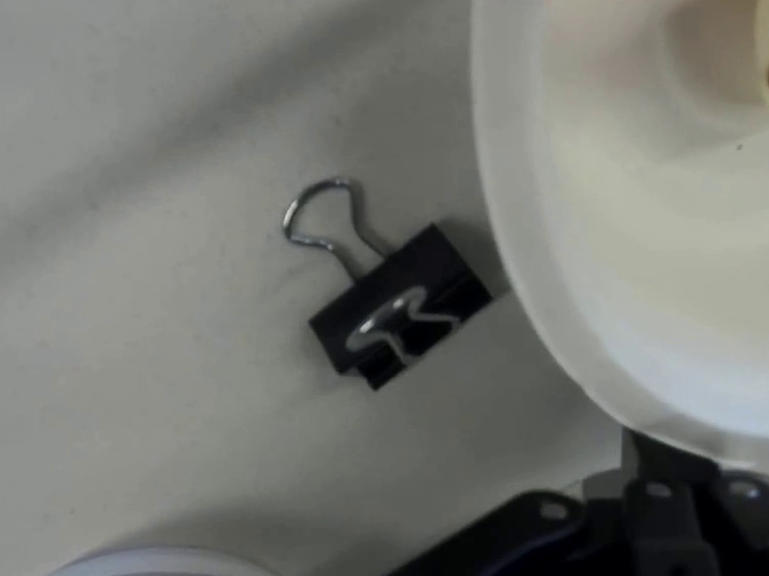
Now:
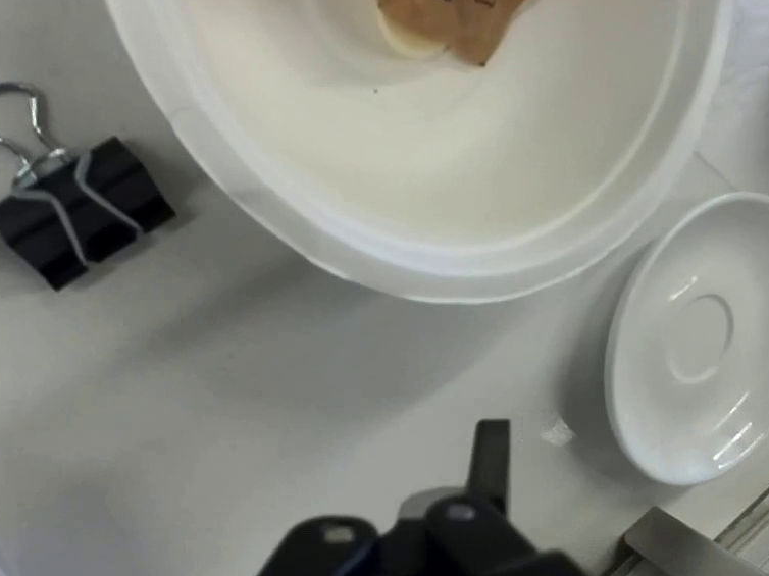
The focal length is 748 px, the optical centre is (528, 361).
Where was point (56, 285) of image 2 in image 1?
[376, 384]
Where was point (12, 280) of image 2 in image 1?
[333, 377]
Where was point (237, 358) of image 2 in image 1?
[541, 423]
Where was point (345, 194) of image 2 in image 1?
[694, 288]
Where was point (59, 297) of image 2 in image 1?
[377, 392]
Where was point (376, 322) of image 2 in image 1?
hidden
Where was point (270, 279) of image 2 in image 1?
hidden
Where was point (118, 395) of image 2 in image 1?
[428, 467]
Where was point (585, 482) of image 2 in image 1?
out of view
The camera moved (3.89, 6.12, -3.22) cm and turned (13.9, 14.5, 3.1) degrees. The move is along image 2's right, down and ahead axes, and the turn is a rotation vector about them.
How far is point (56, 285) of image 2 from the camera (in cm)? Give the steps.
Match in image 1: (376, 384)
Lens distortion: small
Without the rotation = (376, 384) rotated by (-13.9, -14.5, -3.1) degrees = (158, 598)
Parallax in y = 598 - 285 = 313 px
Pixels from centre = 598 - 361 = 237 px
Depth = (focal length · move down - pixels from centre · move ahead) / parallax = (748 · 6.12 - 237 · (-3.22)) / 313 = (4577.76 - (-763.14)) / 313 = 5340.9 / 313 = 17.1 cm
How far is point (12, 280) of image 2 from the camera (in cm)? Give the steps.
Match in image 1: (333, 377)
Lens distortion: small
Without the rotation = (333, 377) rotated by (-13.9, -14.5, -3.1) degrees = (104, 595)
Parallax in y = 595 - 280 = 315 px
Pixels from centre = 595 - 361 = 234 px
Depth = (focal length · move down - pixels from centre · move ahead) / parallax = (748 · 6.12 - 234 · (-3.22)) / 315 = (4577.76 - (-753.48)) / 315 = 5331.24 / 315 = 16.9 cm
